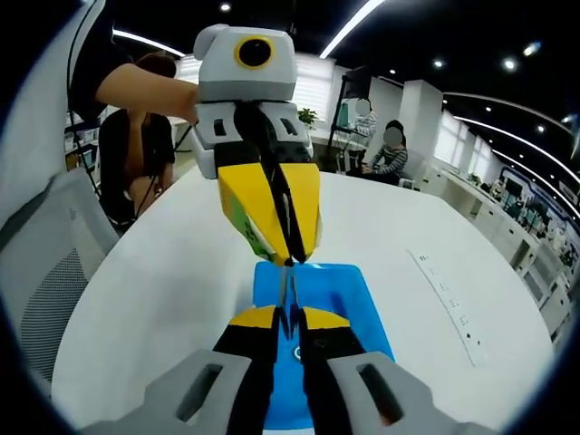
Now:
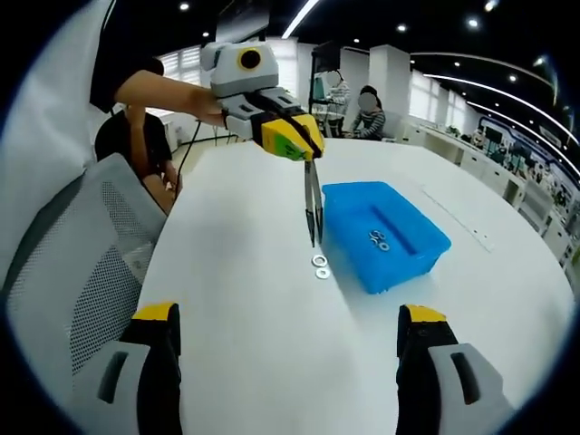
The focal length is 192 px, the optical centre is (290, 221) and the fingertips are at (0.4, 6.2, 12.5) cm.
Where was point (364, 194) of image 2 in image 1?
[332, 279]
